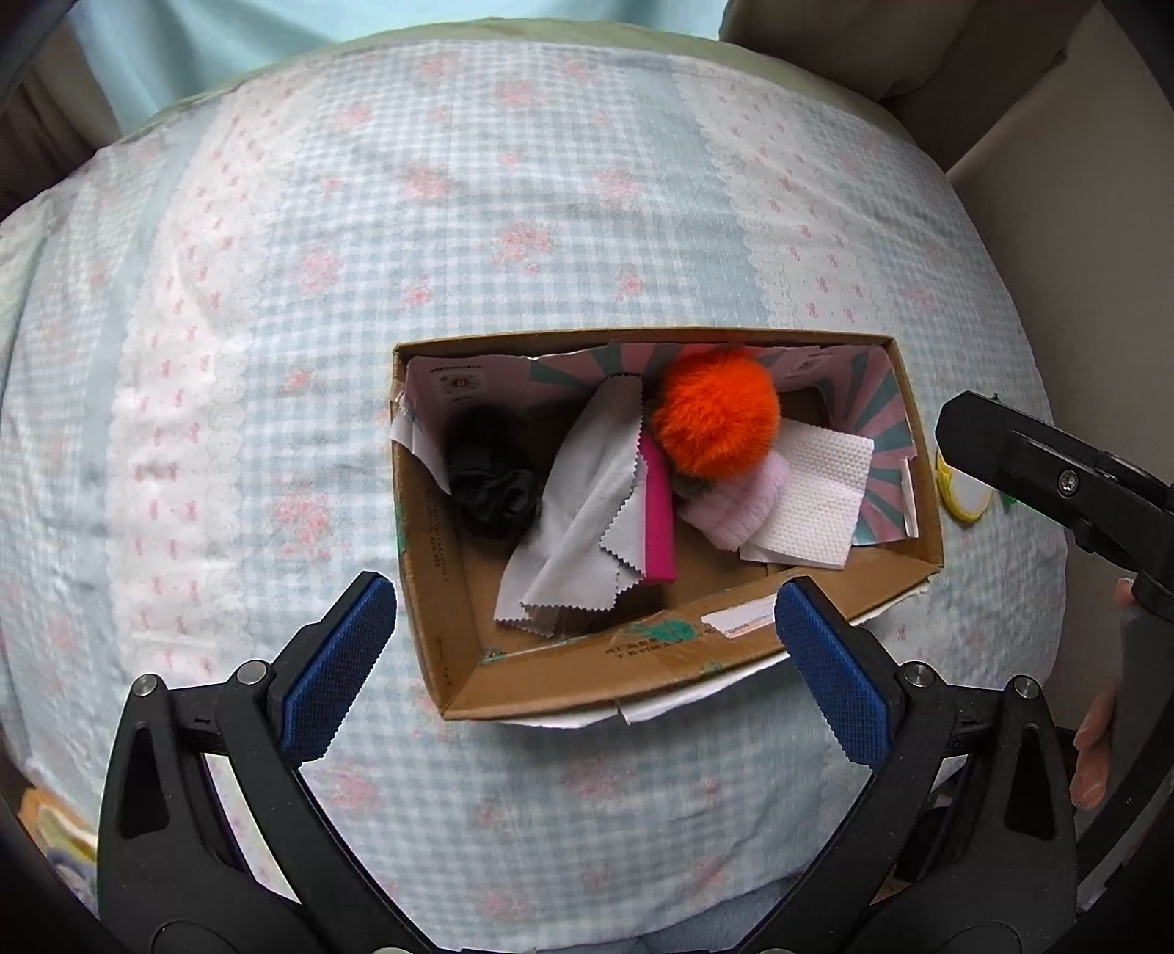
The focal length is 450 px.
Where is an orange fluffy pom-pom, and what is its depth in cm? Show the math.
Location: (715, 422)
Edges: (696, 476), (737, 352)
Span in the image = √((737 − 696)² + (476 − 352)²) = 131 px
True span ≈ 7.3 cm
Depth = focal length × true span ÷ span in the image = 450 × 7.3 ÷ 131 = 25.1 cm
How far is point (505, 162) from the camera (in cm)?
34.2
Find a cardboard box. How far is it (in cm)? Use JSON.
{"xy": [483, 667], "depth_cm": 22.7}
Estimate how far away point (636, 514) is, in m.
0.248
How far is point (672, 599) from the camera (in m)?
0.293
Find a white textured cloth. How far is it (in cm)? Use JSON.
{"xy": [808, 528], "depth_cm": 29.3}
